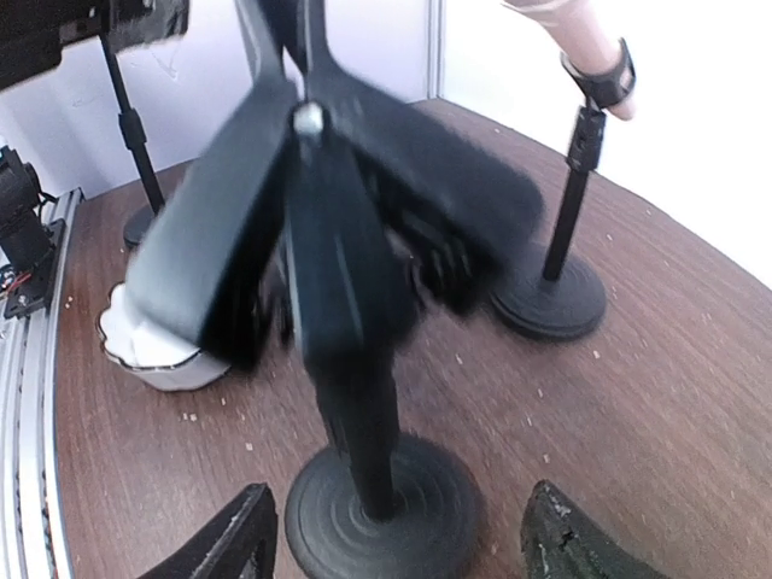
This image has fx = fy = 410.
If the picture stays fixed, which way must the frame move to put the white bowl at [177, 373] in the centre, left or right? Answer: left
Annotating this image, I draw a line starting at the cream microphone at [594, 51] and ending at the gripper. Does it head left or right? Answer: left
